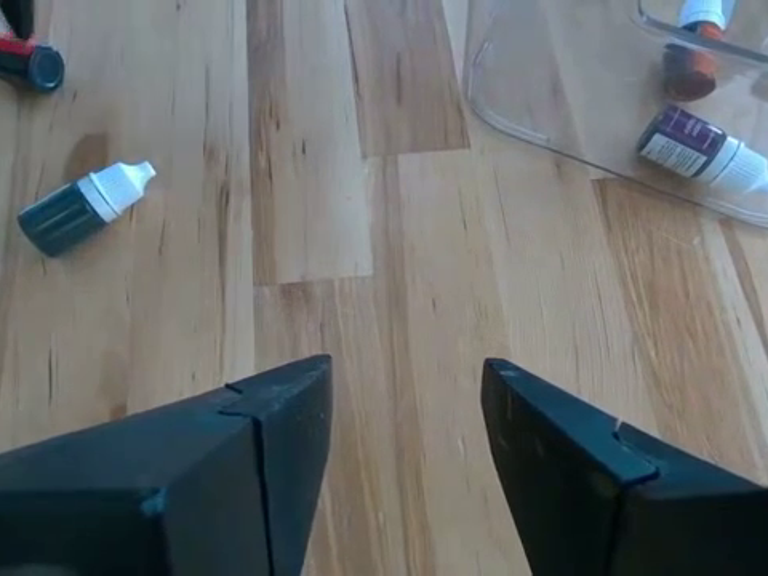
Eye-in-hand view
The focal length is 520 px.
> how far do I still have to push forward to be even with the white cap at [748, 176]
approximately 9.3 cm
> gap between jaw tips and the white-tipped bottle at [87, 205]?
approximately 14.0 cm
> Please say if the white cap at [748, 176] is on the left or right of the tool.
right
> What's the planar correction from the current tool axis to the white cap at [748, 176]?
12.7 cm right / 2.9 cm up
